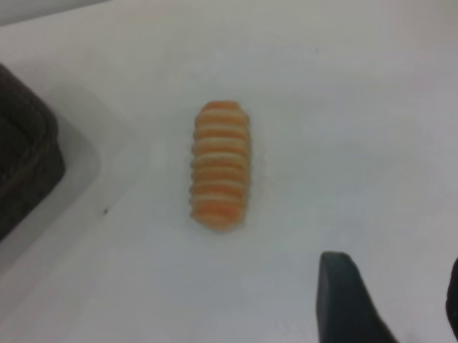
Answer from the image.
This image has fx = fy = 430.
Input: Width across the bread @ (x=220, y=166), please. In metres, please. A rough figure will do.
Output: About 0.06 metres.
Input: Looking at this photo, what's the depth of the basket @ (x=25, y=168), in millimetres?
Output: Somewhere near 449 millimetres.
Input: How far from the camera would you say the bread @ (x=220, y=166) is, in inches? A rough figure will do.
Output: It's roughly 17 inches from the lens.
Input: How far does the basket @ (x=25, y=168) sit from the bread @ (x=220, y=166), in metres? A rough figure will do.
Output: They're about 0.20 metres apart.
